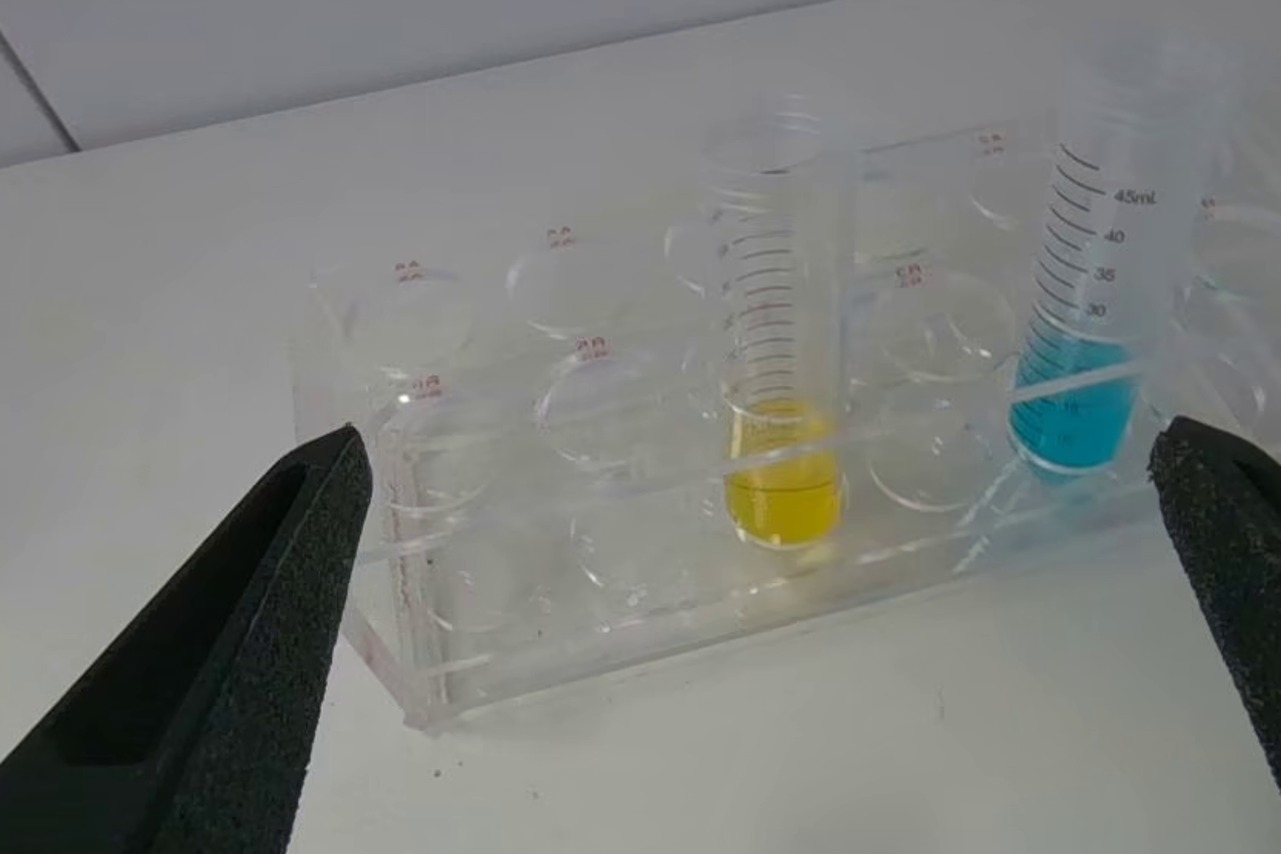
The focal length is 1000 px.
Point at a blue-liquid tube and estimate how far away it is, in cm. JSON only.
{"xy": [1146, 94], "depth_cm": 17.5}
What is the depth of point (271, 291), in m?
0.33
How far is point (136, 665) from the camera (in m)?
0.08
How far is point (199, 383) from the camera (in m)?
0.31
